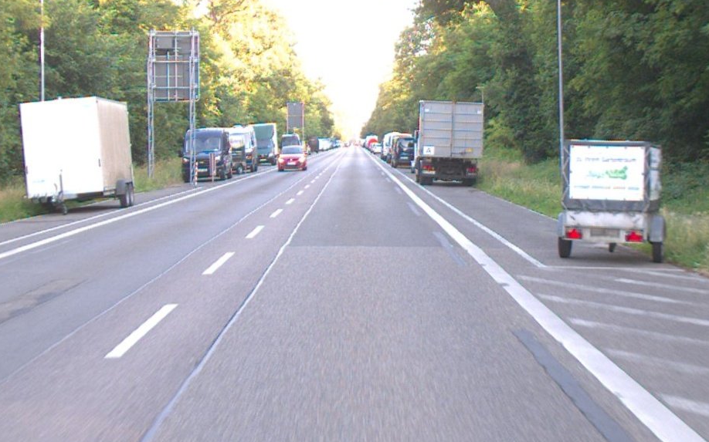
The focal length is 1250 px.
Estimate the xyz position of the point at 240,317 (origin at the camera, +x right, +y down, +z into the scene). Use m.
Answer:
(-1.07, 0.85, 11.77)

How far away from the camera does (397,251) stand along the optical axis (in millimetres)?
18499

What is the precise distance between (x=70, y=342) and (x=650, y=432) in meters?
5.14

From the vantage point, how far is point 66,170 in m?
32.0

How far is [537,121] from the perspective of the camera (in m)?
69.5

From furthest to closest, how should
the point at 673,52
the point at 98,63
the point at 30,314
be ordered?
1. the point at 98,63
2. the point at 673,52
3. the point at 30,314

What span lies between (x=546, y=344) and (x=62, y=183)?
23411 millimetres

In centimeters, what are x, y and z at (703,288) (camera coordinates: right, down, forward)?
(401, 74, 1435)

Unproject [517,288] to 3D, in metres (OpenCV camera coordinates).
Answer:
(1.83, 0.72, 14.05)

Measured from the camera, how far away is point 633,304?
12.7 metres

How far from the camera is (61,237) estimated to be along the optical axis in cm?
2284

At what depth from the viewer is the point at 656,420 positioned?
23.7ft

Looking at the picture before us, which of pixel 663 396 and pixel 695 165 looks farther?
pixel 695 165

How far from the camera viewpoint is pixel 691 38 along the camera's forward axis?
31491 mm

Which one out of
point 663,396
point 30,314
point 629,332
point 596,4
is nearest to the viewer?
point 663,396

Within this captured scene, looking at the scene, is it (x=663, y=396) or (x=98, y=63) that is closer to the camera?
(x=663, y=396)

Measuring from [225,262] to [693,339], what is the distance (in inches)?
309

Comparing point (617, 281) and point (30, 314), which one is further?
point (617, 281)

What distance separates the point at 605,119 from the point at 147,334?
4274 centimetres

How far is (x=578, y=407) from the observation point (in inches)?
297

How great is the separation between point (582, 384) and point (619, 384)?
0.26 meters

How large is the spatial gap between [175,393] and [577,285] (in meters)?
7.48

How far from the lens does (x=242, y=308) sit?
12.2 metres
